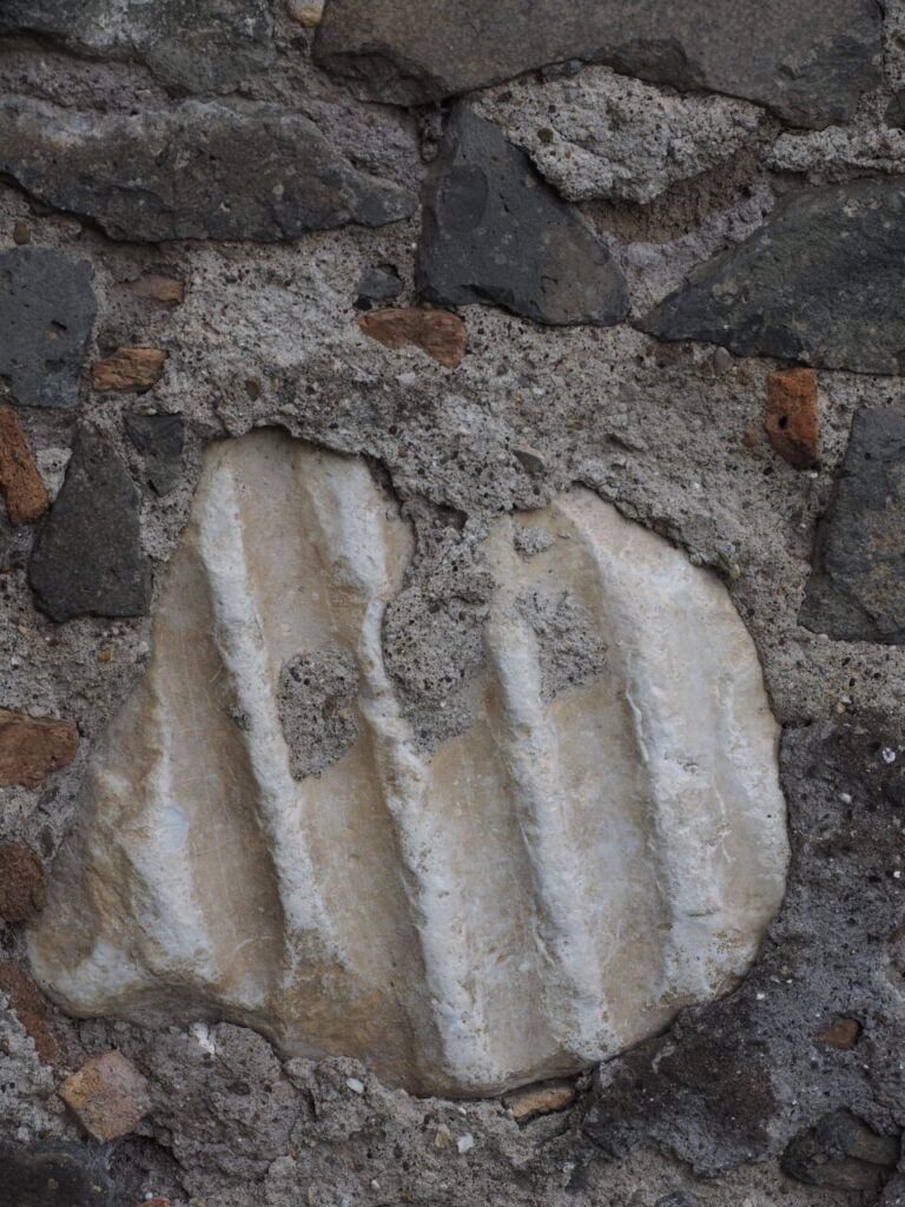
Physically, the red brick fragment seen at 418,332 is about 4.4 centimetres in length.
Relative to the camera, the dark volcanic rock seen at 508,236 sits at a depth of 72.1 centimetres.
The scene depth at the red brick fragment seen at 418,332 is 72.3 centimetres.
